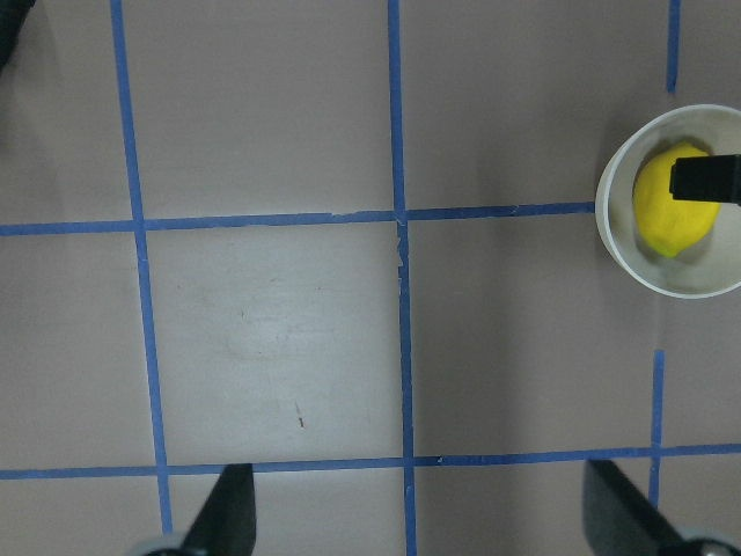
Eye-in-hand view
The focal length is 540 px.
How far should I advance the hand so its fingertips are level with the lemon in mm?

286 mm along the approach axis.

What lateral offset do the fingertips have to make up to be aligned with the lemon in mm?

Around 228 mm to the right.

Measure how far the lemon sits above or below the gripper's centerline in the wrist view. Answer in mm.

Offset is 70 mm up.

